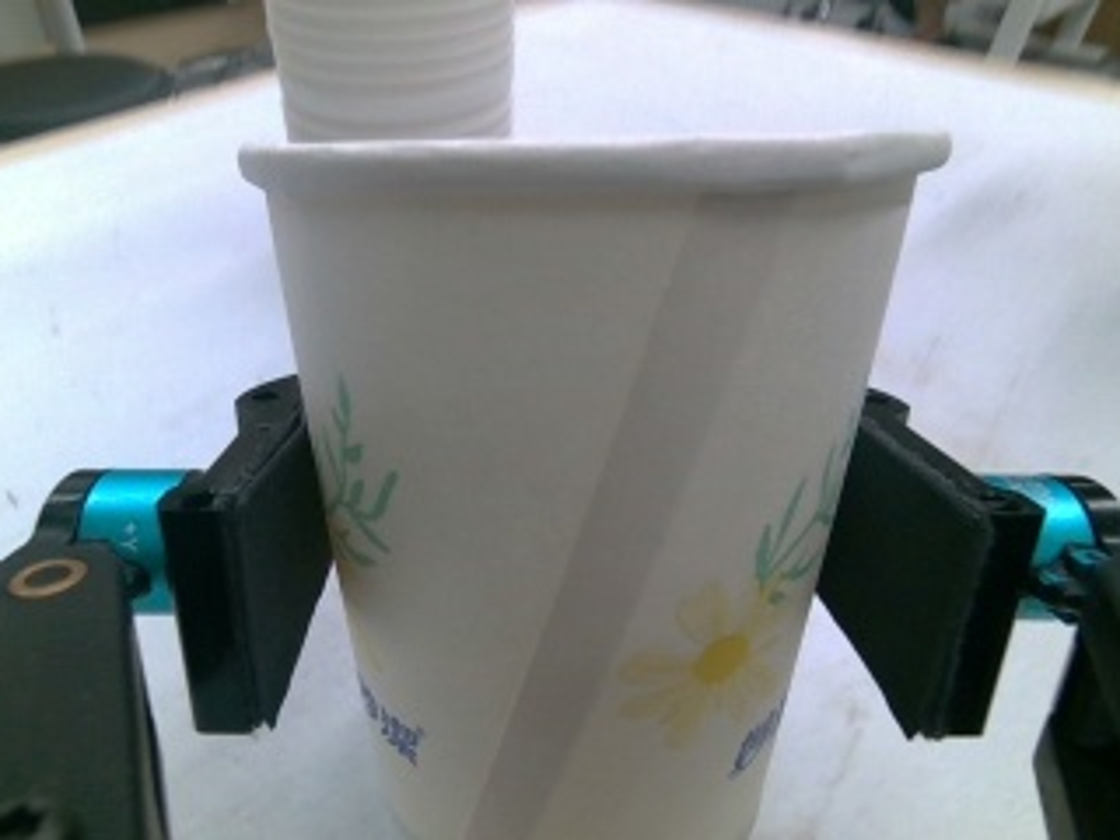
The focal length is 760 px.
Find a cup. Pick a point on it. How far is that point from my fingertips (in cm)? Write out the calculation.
Where the fingertips would meet: at (558, 470), depth ~ 11.4 cm
Cup: at (393, 64), depth ~ 20.1 cm
Forward = object depth - fingertip depth = 20.1 - 11.4 = 8.7 cm
Right of the fingertips ~ -3.6 cm
Down from the fingertips ~ -10.2 cm
Straight-line distance = sqrt(forward**2 + right**2 + down**2) = sqrt(8.7**2 + (-3.6)**2 + (-10.2)**2) = 13.9 cm
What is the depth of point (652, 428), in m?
0.063
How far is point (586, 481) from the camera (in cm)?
6.6
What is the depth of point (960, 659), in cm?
7.1
